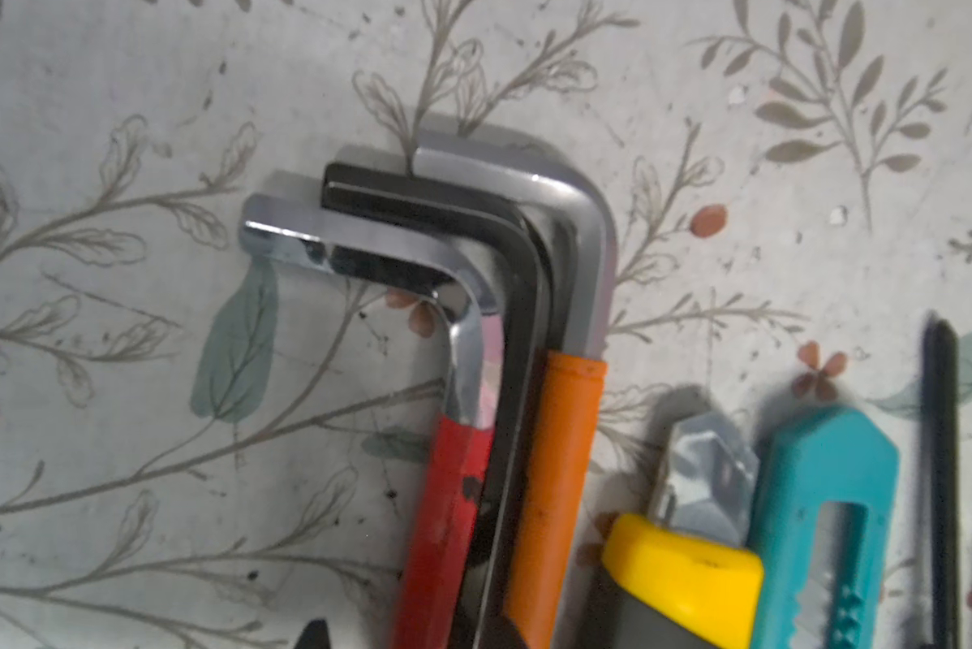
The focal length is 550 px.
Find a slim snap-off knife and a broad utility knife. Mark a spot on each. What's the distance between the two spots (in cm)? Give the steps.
Slim snap-off knife: at (825, 594), depth: about 11.3 cm
Broad utility knife: at (671, 611), depth: about 10.3 cm
Gap in the image plane: about 3.6 cm
Depth gap = 11.3 - 10.3 = 1.0 cm
Total distance = sqrt(gap in the image plane^2 + depth gap^2) = sqrt(3.6^2 + 1.0^2) = 3.7 cm
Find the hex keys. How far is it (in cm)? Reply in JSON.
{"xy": [513, 288], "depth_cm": 10.3}
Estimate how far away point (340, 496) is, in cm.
10.8
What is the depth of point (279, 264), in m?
0.102
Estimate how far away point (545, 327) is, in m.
0.103
